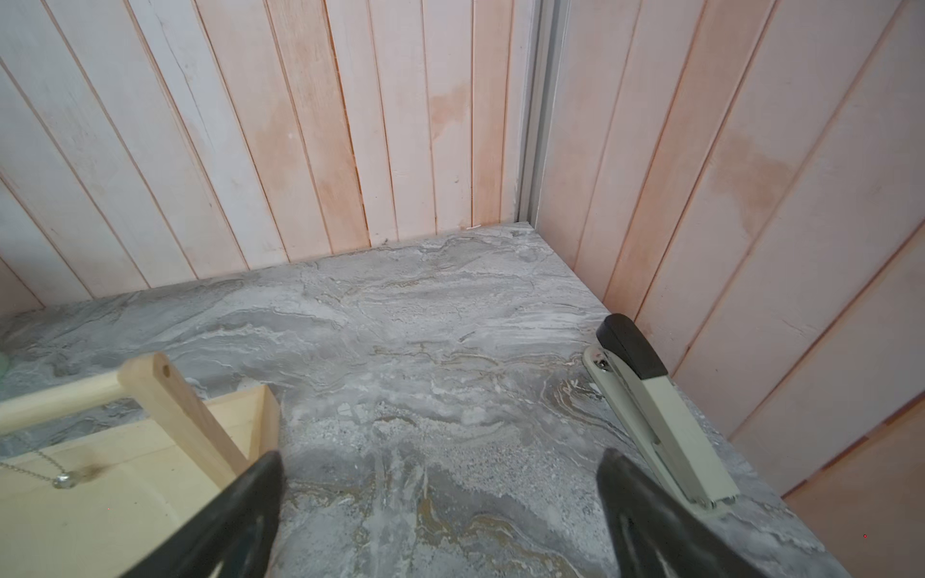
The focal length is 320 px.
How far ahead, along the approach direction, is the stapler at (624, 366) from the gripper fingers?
16.9 centimetres.

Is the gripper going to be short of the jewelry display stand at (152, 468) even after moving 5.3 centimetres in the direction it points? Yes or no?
Yes.

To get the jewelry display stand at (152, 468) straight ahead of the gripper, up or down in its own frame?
Down.

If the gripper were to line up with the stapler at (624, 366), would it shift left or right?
Right.

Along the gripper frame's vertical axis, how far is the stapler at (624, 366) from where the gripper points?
Down 10.3 centimetres.

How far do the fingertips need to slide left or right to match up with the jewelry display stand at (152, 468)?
Left 25.9 centimetres.

